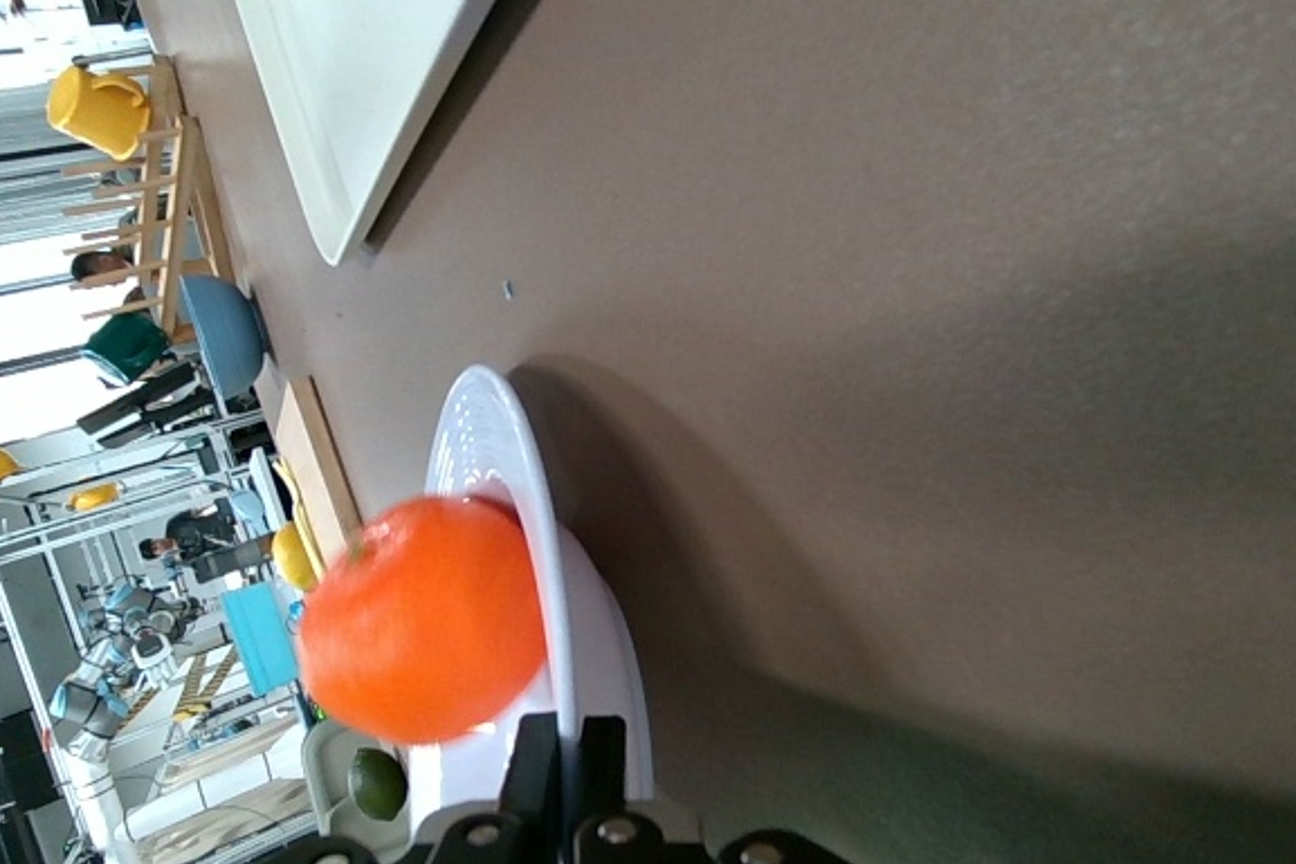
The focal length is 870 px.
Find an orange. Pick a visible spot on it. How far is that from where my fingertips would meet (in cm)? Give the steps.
Where the fingertips would meet: at (575, 759), depth ~ 16.4 cm
Orange: at (418, 636), depth ~ 18.8 cm
Forward = object depth - fingertip depth = 18.8 - 16.4 = 2.4 cm
Right of the fingertips ~ -3.5 cm
Down from the fingertips ~ -1.8 cm
Total distance = sqrt(forward**2 + right**2 + down**2) = sqrt(2.4**2 + (-3.5)**2 + (-1.8)**2) = 4.6 cm
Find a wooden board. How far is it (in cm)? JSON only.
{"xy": [304, 438], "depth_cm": 69.1}
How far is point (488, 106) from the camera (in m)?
0.218
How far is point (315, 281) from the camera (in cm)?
51.9
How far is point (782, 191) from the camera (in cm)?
13.2
